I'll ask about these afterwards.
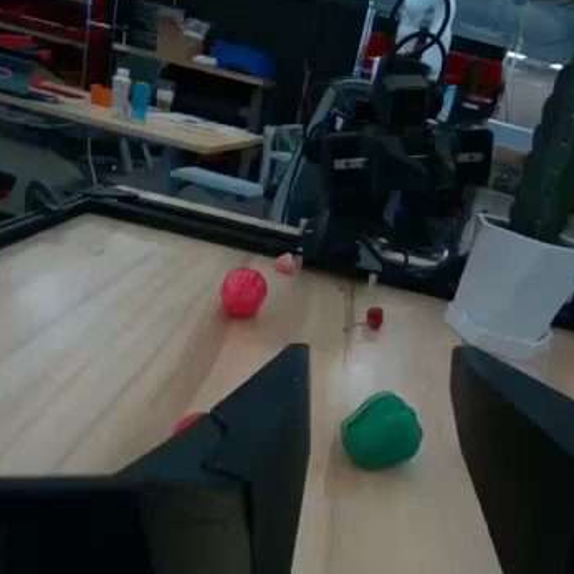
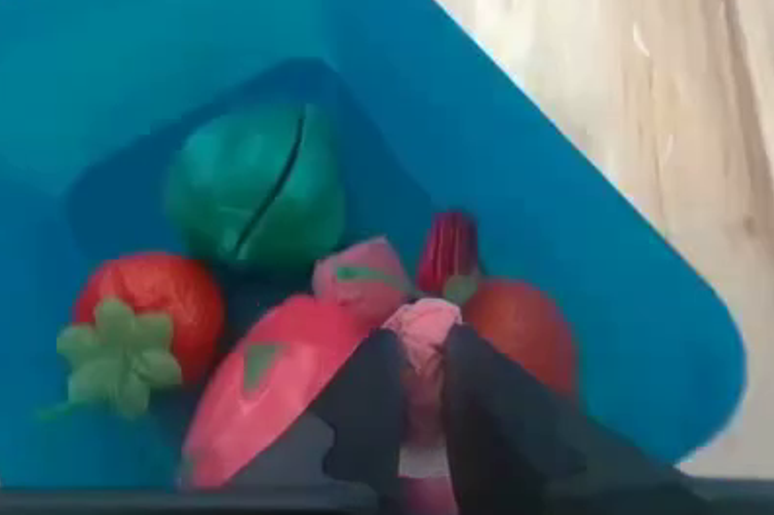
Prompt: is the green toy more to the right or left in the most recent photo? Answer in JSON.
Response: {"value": "left"}

